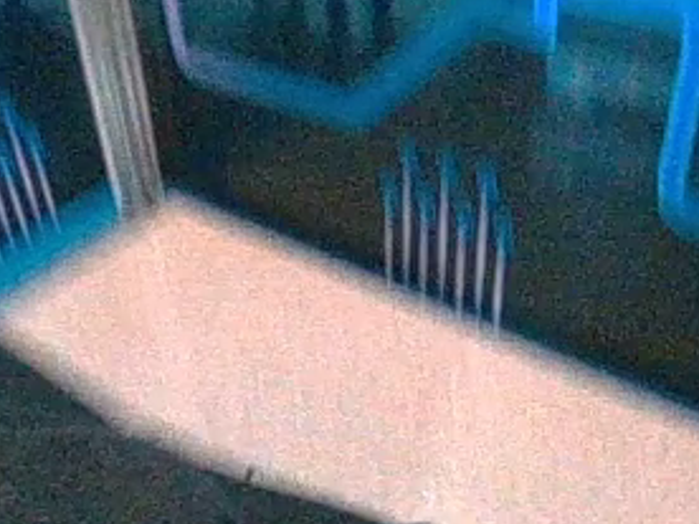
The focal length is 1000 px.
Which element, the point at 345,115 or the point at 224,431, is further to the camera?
the point at 345,115

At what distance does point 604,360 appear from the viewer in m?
0.796

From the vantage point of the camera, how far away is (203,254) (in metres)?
0.932

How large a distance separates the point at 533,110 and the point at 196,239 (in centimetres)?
36.5

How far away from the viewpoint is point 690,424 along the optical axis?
735 millimetres

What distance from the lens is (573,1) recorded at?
67.1 cm

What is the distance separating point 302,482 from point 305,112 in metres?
0.333

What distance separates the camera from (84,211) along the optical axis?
40.59 inches

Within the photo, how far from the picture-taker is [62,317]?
863 mm

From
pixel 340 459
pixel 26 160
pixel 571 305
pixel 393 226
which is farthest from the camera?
pixel 26 160

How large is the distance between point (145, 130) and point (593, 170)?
487 millimetres

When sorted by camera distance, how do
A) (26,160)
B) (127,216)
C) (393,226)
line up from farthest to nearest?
1. (127,216)
2. (26,160)
3. (393,226)

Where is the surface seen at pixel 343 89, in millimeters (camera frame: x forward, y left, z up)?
(833, 7, 139)

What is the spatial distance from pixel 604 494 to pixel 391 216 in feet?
0.995

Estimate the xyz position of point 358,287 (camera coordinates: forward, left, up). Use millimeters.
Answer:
(882, -6, -23)

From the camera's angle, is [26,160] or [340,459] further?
[26,160]

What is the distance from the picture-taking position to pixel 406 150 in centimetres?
82.1

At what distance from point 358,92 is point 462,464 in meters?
0.311

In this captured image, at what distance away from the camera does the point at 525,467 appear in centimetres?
70.6

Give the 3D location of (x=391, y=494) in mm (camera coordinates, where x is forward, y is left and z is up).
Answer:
(688, -29, -163)

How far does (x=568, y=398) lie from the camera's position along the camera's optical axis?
29.94 inches

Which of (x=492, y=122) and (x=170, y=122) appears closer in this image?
(x=492, y=122)

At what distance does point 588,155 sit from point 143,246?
0.433 metres
